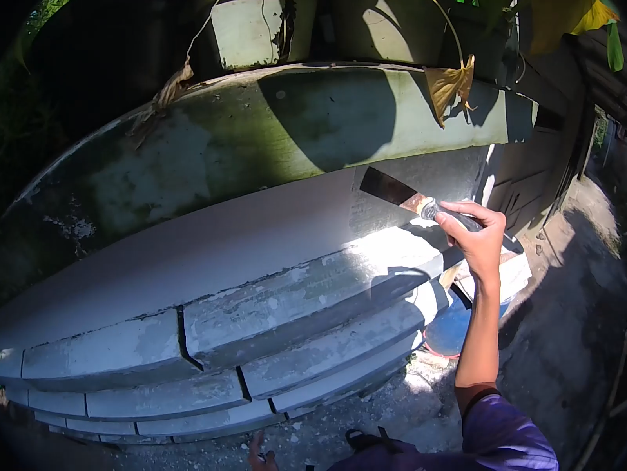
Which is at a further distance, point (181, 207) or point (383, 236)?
point (383, 236)

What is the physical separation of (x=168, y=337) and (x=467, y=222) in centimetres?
44.9

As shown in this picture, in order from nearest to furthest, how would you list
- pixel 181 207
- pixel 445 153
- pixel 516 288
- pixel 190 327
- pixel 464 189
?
pixel 181 207
pixel 190 327
pixel 445 153
pixel 464 189
pixel 516 288

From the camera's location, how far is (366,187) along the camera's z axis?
0.31m

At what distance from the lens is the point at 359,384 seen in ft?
2.94

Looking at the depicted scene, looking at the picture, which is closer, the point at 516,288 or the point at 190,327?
the point at 190,327

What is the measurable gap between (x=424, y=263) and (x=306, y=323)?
0.21 m

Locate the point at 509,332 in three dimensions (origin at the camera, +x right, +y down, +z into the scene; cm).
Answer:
(159.4, 80.2, 136.5)

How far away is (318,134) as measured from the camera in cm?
15.1

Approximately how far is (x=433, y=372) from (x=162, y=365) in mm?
1633

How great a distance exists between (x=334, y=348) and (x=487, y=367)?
35.2 centimetres

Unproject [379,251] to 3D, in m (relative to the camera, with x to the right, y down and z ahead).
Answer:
(0.106, 0.026, 0.380)

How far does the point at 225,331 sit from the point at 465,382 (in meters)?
0.41

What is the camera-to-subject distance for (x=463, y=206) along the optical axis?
0.27m

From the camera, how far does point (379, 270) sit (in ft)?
1.15

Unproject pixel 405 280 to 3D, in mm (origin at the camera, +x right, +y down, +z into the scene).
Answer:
(149, 72, 365)

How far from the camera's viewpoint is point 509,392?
101.0 centimetres

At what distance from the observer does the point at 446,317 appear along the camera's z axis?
1.07 m

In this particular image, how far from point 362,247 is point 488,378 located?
339mm

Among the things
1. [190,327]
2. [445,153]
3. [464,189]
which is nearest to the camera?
[190,327]

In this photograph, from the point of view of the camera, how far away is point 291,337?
32.9cm

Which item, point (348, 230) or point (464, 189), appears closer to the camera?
point (348, 230)

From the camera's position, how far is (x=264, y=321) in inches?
11.85
